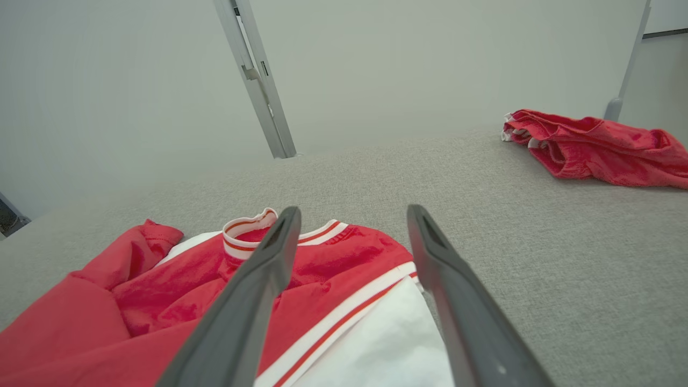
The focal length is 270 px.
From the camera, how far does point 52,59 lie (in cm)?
65.0

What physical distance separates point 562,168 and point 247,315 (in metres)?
0.34

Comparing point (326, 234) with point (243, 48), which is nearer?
point (326, 234)

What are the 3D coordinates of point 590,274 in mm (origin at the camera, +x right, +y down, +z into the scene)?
(180, 60, 185)

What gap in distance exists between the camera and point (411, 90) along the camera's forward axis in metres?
0.71

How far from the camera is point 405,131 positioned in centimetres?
76.7

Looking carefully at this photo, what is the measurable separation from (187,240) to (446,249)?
27.9cm

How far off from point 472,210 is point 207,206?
0.32 metres

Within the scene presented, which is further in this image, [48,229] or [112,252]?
[48,229]

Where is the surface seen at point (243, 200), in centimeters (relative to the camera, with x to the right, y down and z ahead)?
(-13.1, 1.2, 35.1)

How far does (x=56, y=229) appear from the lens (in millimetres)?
406

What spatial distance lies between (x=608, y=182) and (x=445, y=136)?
21.5 cm

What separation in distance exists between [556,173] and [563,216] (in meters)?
0.06

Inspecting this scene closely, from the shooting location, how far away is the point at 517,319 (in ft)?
0.56

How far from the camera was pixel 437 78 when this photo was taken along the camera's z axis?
2.276ft

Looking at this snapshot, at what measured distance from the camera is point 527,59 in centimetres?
67.0

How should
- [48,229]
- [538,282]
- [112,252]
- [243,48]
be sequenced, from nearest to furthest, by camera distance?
[538,282] < [112,252] < [48,229] < [243,48]

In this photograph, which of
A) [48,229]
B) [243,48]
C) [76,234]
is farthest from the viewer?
[243,48]

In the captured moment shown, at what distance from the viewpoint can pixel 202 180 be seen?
0.45 meters

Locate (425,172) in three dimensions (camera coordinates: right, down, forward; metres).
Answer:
(0.102, -0.024, 0.328)

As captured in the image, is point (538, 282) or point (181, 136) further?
point (181, 136)

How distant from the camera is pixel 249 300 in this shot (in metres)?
0.07

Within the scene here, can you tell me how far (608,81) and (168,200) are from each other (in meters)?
1.09
